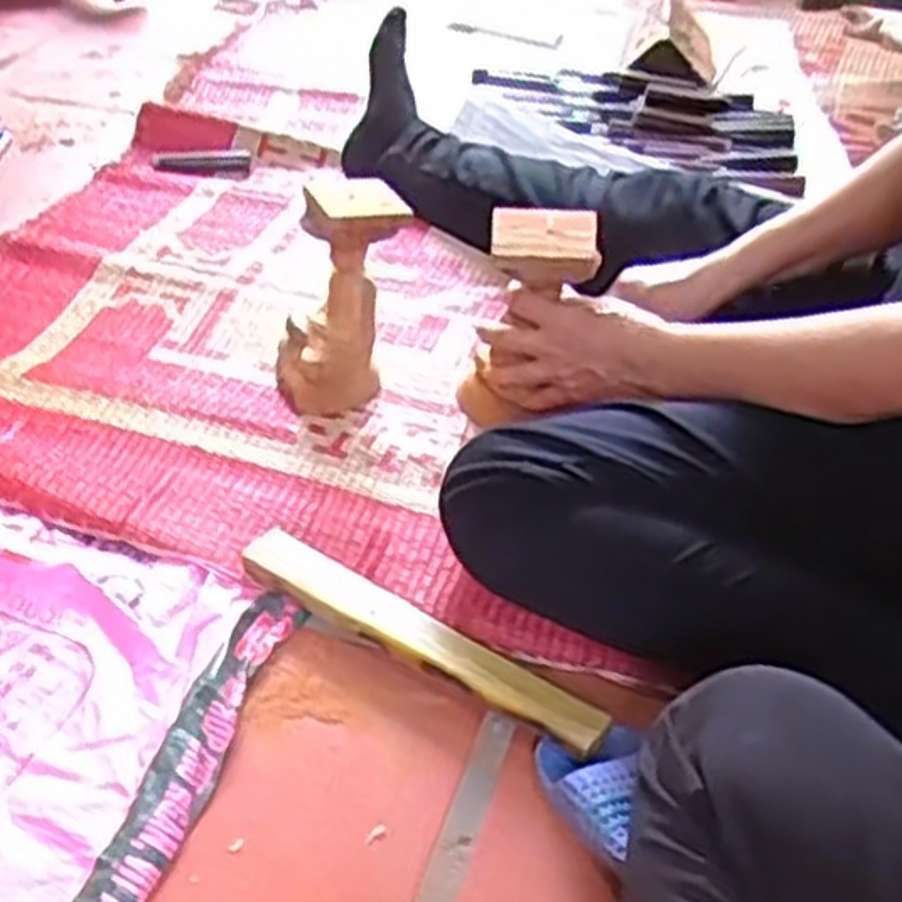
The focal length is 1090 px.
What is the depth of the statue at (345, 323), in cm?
92.0
